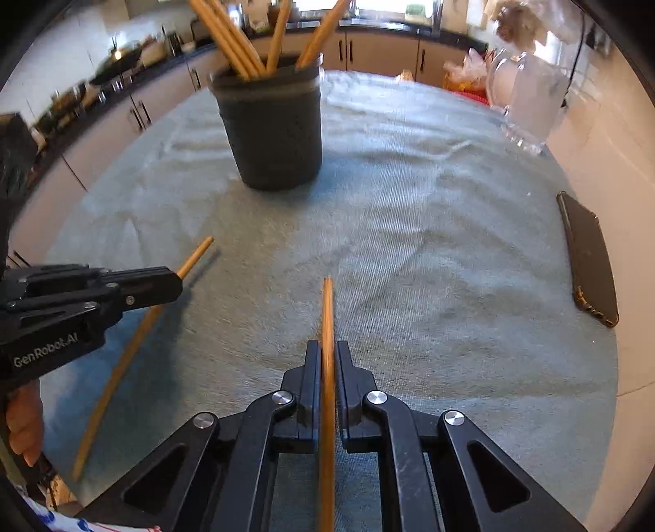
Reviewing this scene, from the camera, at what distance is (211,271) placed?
0.529 ft

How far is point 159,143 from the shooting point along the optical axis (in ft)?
0.887

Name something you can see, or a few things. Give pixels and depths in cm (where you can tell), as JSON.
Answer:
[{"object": "cloth-covered table", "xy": [430, 246], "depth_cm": 16.4}, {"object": "dark phone", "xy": [590, 258]}, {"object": "glass pitcher", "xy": [528, 102]}, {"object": "holder", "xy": [274, 135], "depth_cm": 14.8}]

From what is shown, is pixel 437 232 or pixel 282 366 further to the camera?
pixel 437 232

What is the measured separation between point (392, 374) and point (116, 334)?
0.641ft

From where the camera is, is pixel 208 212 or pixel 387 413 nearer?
pixel 387 413

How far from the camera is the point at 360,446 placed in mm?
68

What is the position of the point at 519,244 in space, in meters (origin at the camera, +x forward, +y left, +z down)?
(0.162, -0.165, -0.032)

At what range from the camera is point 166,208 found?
0.643ft

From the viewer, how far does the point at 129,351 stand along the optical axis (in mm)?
127

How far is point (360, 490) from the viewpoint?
0.096m

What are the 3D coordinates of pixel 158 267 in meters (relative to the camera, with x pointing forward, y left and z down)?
(0.135, 0.104, -0.010)

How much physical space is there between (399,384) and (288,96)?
7.14 inches

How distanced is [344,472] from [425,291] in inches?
4.54

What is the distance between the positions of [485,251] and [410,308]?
81 millimetres

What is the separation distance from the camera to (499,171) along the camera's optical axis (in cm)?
20.7

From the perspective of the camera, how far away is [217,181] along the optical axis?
20.7 centimetres

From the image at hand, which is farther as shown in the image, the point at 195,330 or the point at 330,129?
the point at 330,129
